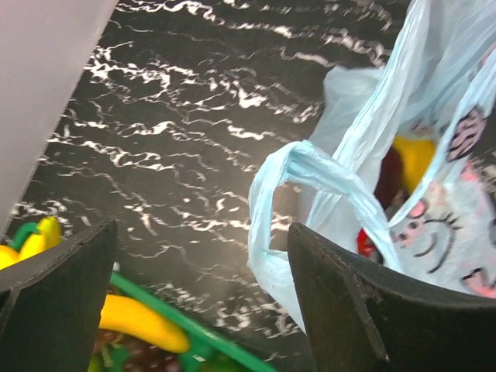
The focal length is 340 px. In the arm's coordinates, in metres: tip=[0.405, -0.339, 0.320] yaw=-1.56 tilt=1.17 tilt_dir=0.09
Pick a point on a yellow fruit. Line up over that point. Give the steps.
Yellow fruit: pixel (415, 158)
Spot straight below the gripper: (244, 267)
Error right in the picture ≈ 0.205 m
Error up in the picture ≈ 0.119 m
Picture right, in the arm's axes = (cos(yaw), sin(yaw)) = (cos(-1.56), sin(-1.56)) = (0.011, -1.000)
Picture up, in the arm's axes = (-sin(yaw), cos(yaw)) = (1.000, 0.011)
Move = error right · picture right + error up · picture up = 0.205 · (0.011, -1.000) + 0.119 · (1.000, 0.011) = (0.121, -0.204) m
Goal = tip + move = (0.405, -0.339) + (0.121, -0.204) = (0.526, -0.543) m
Length of the move = √(0.121² + (-0.204)²) = 0.237 m
Lined up before moving (within 0.02 m)? 0.237 ≥ 0.02, so no
